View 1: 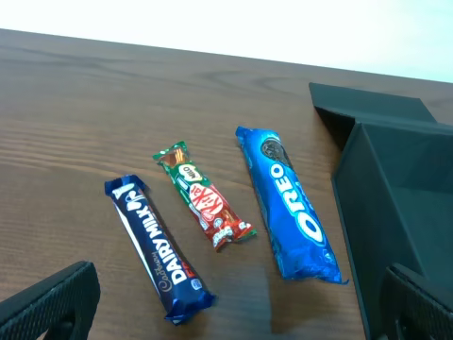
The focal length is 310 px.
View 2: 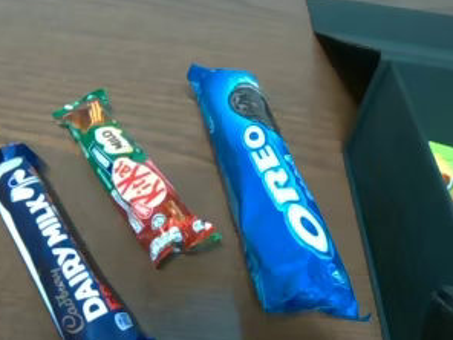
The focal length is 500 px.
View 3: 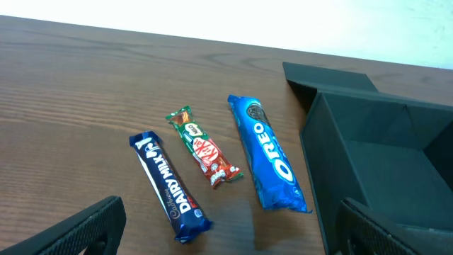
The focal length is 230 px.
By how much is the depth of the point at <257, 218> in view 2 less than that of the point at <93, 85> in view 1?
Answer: 18.9 cm.
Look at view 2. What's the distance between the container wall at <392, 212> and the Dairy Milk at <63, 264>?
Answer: Approx. 17.3 cm.
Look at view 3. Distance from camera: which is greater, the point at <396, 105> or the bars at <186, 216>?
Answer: The point at <396, 105>.
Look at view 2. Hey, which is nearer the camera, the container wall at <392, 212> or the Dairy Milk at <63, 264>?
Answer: The Dairy Milk.
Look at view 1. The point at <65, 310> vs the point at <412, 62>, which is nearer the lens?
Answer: The point at <65, 310>.
